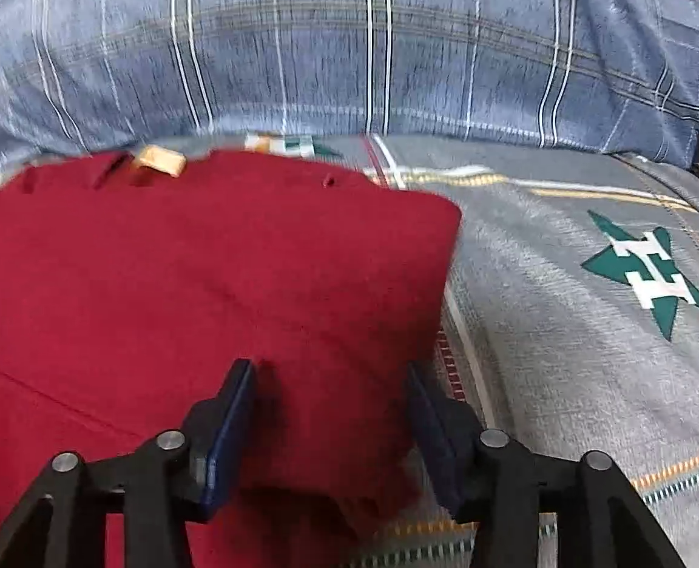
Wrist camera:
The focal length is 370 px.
<question>Give me the depth of the spot at pixel (45, 212).</question>
<answer>201 millimetres.</answer>
<question>Camera distance of the spot at pixel (28, 212)?</question>
<answer>202 millimetres.</answer>
<question>Say the depth of the spot at pixel (493, 538).</question>
<answer>51 millimetres.</answer>
<question>What depth would a depth sensor at the camera report for the spot at pixel (297, 429)?</question>
<answer>106 millimetres.</answer>
<question>depth check: the spot at pixel (229, 207) beyond the spot at pixel (317, 428)?</question>
<answer>Yes.</answer>
<question>Please give distance of the spot at pixel (76, 428) from the spot at pixel (28, 212).</question>
<answer>195 millimetres.</answer>
